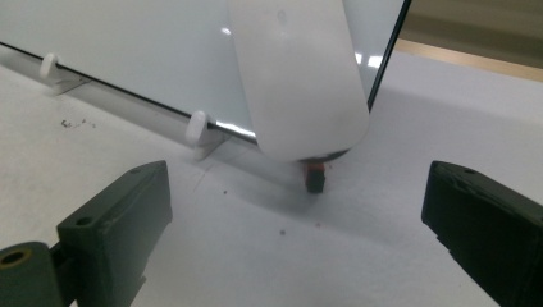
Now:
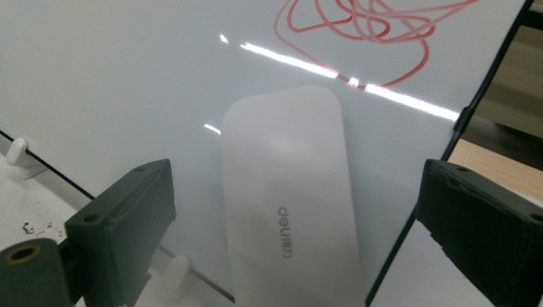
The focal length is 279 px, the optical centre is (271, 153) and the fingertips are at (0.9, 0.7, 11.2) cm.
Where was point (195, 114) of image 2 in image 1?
out of view
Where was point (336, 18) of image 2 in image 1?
out of view
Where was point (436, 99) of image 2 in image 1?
out of view
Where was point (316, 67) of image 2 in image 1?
out of view
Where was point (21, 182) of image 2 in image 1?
[54, 96]
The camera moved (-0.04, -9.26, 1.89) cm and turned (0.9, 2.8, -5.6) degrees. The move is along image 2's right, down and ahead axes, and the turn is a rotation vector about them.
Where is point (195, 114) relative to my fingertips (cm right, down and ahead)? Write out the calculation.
Match in image 1: out of view, so can't triangulate
Depth ≈ 17.7 cm
Right of the camera = (x - centre x) × depth / focal length = (195 - 271) × 17.7 / 279 = -4.8 cm
Down from the camera = (y - centre y) × depth / focal length = (114 - 153) × 17.7 / 279 = -2.5 cm
From the fingertips = (right, down, depth) - fingertips = (-4.8, -2.5, 17.7) - (0.9, 0.7, 11.2) = (-5.7, -3.2, 6.5) cm
Between the fingers? no
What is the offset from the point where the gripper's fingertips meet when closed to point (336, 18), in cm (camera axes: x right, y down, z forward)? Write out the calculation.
Match in image 1: out of view, so can't triangulate
Depth ≈ 15.7 cm
Right of the camera = (x - centre x) × depth / focal length = (336 - 271) × 15.7 / 279 = 3.7 cm
Down from the camera = (y - centre y) × depth / focal length = (18 - 153) × 15.7 / 279 = -7.6 cm
From the fingertips = (right, down, depth) - fingertips = (3.7, -7.6, 15.7) - (0.9, 0.7, 11.2) = (2.8, -8.3, 4.5) cm
Between the fingers? no
